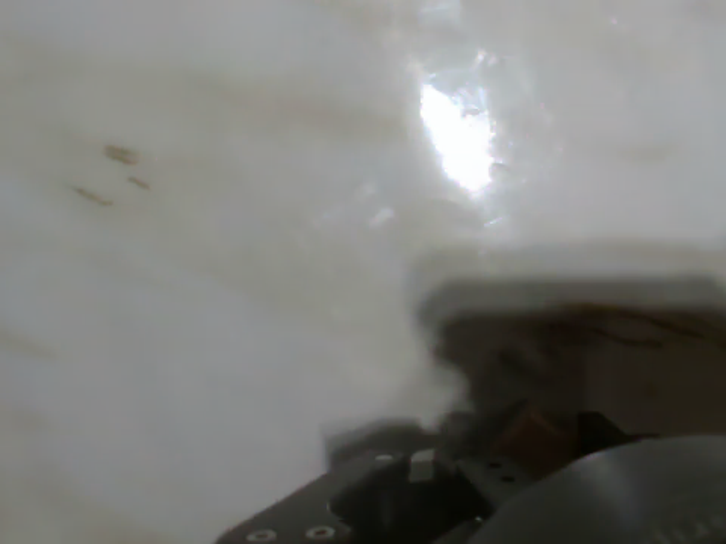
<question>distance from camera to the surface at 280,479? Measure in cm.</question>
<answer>roughly 23.5 cm</answer>
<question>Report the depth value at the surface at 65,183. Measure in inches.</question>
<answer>roughly 9.3 in</answer>
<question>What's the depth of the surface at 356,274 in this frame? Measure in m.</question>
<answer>roughly 0.224 m</answer>
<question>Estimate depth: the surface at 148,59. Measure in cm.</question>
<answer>roughly 22.8 cm</answer>
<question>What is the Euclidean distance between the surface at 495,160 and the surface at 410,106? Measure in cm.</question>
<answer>roughly 3.2 cm</answer>
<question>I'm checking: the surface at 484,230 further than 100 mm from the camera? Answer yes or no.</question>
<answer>yes</answer>
